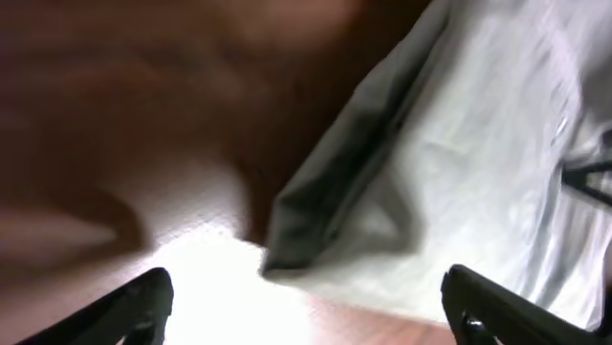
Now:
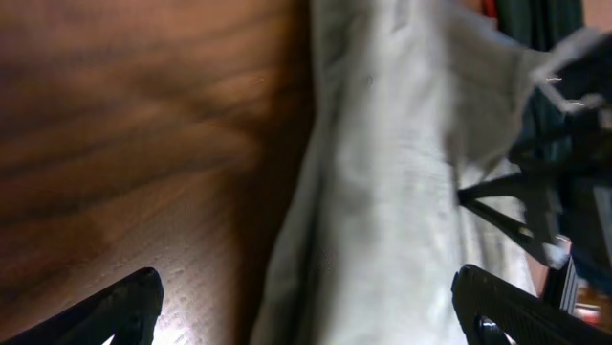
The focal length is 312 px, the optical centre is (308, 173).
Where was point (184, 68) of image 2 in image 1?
out of view
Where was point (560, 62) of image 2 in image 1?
out of view
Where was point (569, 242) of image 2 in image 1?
out of view
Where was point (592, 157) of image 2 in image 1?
out of view
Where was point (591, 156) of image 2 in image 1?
out of view
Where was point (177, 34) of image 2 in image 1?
out of view
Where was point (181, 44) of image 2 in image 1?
out of view
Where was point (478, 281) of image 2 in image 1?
on the gripper
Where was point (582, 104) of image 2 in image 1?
out of view
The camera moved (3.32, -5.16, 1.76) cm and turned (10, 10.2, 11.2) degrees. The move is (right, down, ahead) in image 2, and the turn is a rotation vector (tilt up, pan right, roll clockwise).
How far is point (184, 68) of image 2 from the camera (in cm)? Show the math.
Same point in image 1: out of view, so can't triangulate
Depth by eye ≈ 12.7 cm
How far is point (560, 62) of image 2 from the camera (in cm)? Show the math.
Same point in image 1: out of view, so can't triangulate
Depth by eye ≈ 17.0 cm
